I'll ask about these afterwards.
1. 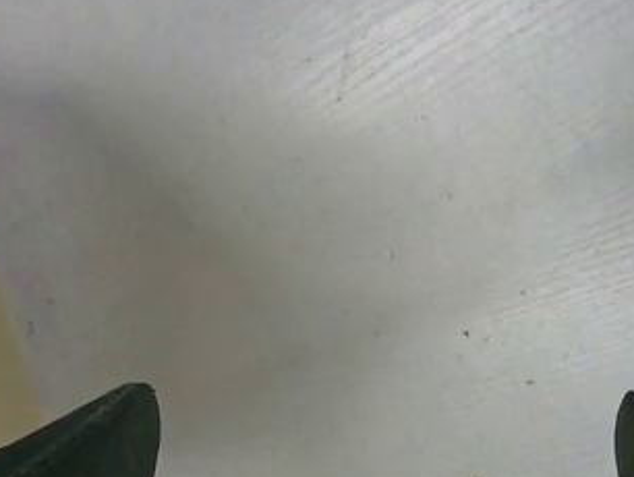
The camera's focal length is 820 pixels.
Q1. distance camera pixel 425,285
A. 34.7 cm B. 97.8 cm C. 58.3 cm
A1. A. 34.7 cm

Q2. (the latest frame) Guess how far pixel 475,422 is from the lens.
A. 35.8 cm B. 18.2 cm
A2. A. 35.8 cm

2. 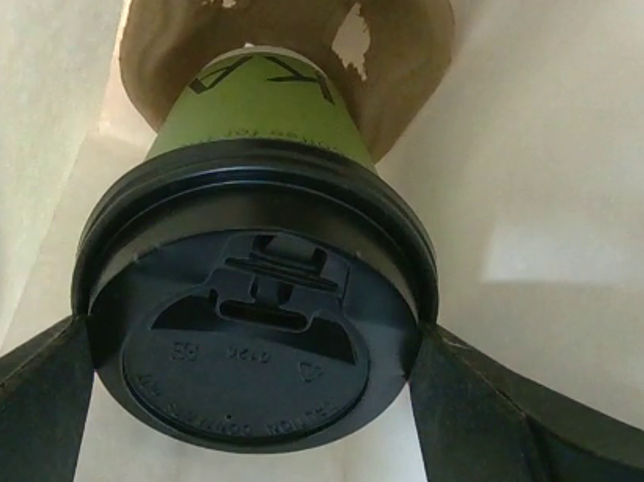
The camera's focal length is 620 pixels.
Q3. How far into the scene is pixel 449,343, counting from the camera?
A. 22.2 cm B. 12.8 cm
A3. B. 12.8 cm

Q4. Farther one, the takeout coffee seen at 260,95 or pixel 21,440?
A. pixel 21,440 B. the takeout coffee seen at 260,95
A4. B. the takeout coffee seen at 260,95

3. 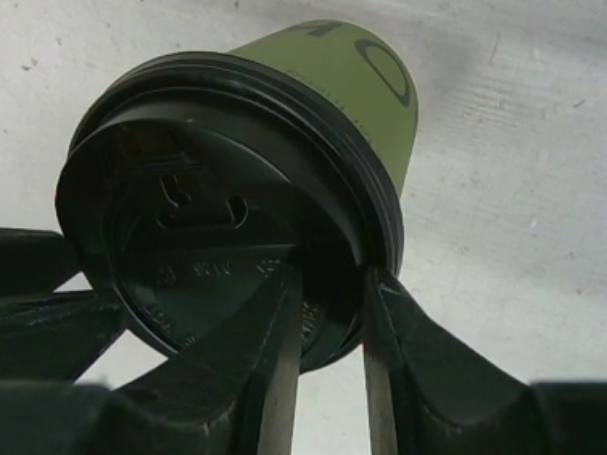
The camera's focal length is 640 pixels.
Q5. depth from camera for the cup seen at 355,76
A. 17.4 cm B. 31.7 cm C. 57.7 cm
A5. A. 17.4 cm

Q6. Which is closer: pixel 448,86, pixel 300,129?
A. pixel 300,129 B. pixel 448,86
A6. A. pixel 300,129

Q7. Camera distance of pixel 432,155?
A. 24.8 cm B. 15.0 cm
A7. A. 24.8 cm

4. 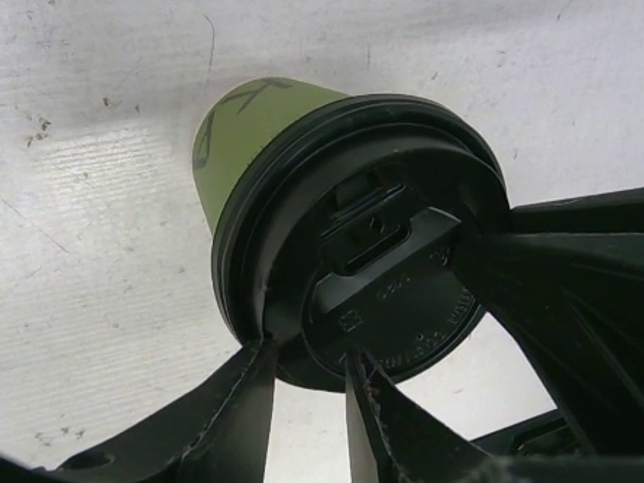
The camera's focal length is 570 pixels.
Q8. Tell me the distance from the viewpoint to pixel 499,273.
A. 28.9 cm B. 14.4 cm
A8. B. 14.4 cm

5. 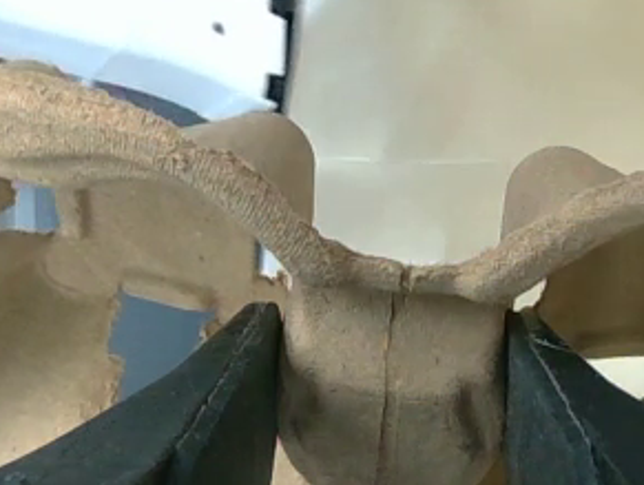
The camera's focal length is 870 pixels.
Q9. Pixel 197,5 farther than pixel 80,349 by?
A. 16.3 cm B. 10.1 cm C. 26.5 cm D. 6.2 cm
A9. C. 26.5 cm

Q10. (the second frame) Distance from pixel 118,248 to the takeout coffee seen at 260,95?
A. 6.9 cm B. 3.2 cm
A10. A. 6.9 cm

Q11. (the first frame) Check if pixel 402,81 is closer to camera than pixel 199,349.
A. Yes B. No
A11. A. Yes

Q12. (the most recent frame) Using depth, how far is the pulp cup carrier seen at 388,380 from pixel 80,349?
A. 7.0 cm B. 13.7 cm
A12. A. 7.0 cm

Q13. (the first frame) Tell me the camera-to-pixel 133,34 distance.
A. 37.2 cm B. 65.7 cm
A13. A. 37.2 cm

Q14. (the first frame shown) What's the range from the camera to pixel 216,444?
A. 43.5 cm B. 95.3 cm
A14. A. 43.5 cm

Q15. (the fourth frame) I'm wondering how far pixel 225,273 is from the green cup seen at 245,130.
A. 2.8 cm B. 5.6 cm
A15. B. 5.6 cm

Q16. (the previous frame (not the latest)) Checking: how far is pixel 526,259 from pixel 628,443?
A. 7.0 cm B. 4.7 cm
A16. B. 4.7 cm

